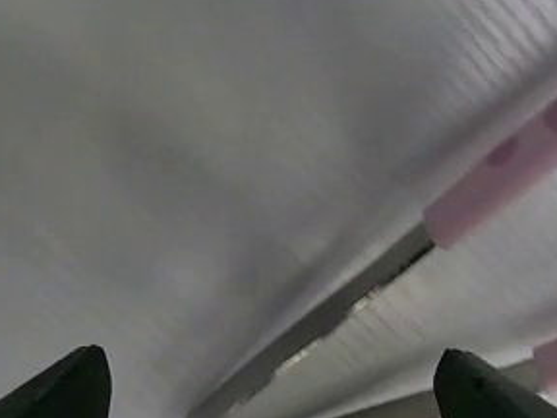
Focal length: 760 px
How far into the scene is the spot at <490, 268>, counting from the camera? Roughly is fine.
About 0.16 meters.

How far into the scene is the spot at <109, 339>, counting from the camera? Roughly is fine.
About 0.17 meters.

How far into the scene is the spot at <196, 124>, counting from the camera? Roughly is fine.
About 0.15 meters.

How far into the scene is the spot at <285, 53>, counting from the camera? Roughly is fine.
About 0.15 meters.

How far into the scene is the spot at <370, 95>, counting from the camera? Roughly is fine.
About 0.15 meters.

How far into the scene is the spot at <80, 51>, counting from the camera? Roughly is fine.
About 0.15 meters.

